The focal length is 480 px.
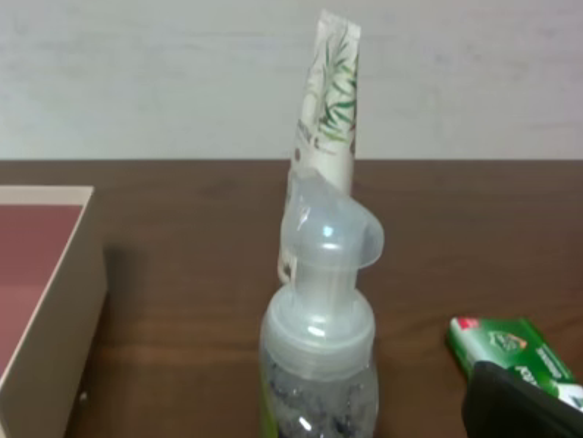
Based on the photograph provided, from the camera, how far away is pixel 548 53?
606mm

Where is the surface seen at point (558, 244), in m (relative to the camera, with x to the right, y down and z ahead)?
(0.252, 0.025, 0.490)

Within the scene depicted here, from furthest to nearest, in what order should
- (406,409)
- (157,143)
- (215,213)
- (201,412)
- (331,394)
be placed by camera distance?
(157,143) > (215,213) > (406,409) > (201,412) > (331,394)

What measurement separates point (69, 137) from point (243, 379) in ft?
1.356

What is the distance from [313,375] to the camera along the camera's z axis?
0.543ft

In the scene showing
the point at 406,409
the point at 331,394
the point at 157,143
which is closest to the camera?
the point at 331,394

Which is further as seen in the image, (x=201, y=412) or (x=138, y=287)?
(x=138, y=287)

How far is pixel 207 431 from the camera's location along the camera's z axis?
0.274 meters

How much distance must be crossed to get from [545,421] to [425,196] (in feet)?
1.638

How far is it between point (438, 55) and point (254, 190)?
270 millimetres

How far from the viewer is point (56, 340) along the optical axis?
0.241 metres

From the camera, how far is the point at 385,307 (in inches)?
15.18

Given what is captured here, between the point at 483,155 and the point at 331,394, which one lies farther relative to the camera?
the point at 483,155

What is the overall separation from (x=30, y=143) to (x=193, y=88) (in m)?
0.220

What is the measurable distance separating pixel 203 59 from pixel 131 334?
343 mm

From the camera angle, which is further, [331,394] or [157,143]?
[157,143]

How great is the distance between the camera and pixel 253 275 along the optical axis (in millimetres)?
408

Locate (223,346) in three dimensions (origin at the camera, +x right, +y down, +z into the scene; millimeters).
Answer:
(-48, 90, 333)

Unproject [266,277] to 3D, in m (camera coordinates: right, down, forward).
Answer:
(-0.022, 0.049, 0.408)

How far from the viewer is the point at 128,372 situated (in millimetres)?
304

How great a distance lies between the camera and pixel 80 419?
27.0 centimetres

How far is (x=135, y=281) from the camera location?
1.265 feet

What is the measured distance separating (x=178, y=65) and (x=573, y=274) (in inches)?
17.69
